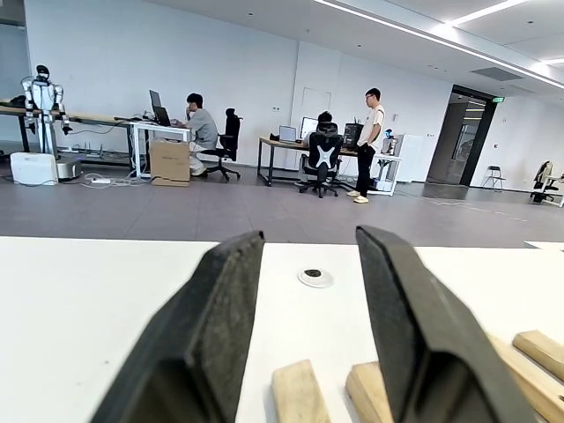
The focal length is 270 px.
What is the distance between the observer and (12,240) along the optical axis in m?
0.41

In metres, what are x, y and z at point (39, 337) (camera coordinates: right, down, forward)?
(-0.257, 0.111, 0.262)

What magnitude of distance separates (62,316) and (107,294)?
0.05 meters

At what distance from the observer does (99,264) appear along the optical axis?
0.39 m

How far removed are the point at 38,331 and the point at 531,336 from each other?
1.871 ft

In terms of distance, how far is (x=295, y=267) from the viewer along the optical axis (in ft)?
1.57

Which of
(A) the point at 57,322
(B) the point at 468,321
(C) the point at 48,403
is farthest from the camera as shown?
(A) the point at 57,322

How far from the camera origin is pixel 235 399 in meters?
0.07

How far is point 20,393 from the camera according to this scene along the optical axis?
20.7 centimetres

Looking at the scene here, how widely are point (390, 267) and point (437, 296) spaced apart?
0.038 feet

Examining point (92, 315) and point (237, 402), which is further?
point (92, 315)

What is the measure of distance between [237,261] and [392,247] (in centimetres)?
4.2

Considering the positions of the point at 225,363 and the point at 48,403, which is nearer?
the point at 225,363

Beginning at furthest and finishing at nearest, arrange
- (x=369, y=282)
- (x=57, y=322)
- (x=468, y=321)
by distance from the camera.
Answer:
(x=57, y=322), (x=369, y=282), (x=468, y=321)

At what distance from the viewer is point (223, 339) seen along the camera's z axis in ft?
0.20

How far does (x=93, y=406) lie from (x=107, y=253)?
0.27 m

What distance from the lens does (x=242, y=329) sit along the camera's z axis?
74mm

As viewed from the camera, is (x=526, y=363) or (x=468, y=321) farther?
(x=526, y=363)

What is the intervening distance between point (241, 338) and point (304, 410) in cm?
18.4

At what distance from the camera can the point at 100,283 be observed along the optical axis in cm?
35.3

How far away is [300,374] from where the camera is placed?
0.806ft

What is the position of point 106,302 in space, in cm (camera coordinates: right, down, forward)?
(-23.3, 9.4, 32.3)

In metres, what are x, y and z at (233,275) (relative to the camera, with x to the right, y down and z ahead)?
(-0.017, 0.013, 0.069)
